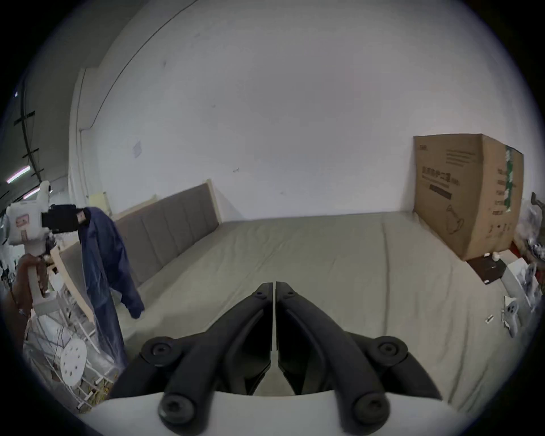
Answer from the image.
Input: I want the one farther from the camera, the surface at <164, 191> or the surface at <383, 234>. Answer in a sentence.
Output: Between the surface at <164, 191> and the surface at <383, 234>, the one lying at greater depth is the surface at <164, 191>.
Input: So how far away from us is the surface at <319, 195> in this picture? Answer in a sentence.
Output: The camera depth at the surface at <319, 195> is 1041 mm.
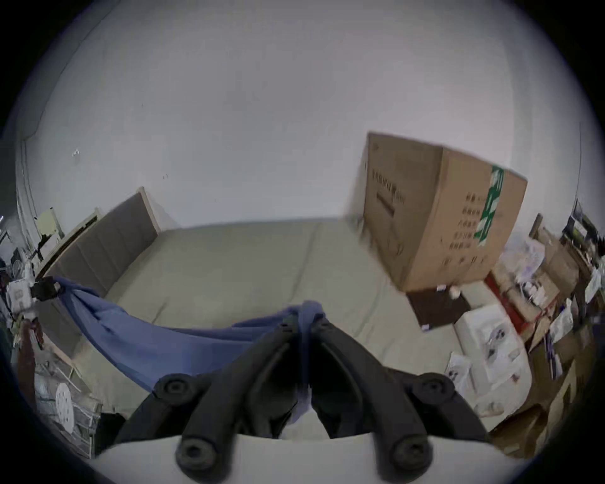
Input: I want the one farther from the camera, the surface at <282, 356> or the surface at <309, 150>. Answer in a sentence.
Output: Between the surface at <282, 356> and the surface at <309, 150>, the one lying at greater depth is the surface at <309, 150>.
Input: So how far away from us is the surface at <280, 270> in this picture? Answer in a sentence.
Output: The camera depth at the surface at <280, 270> is 743 mm.
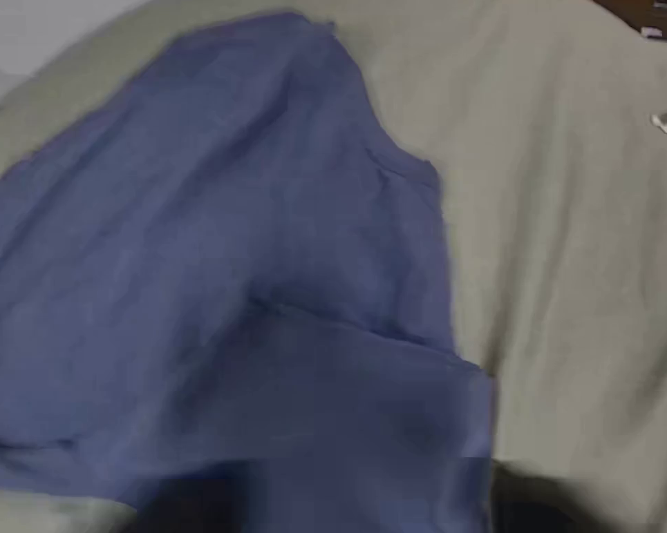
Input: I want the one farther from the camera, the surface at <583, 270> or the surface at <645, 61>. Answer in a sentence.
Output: Between the surface at <583, 270> and the surface at <645, 61>, the one lying at greater depth is the surface at <645, 61>.
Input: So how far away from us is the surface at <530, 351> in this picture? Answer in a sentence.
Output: The camera depth at the surface at <530, 351> is 170 mm.
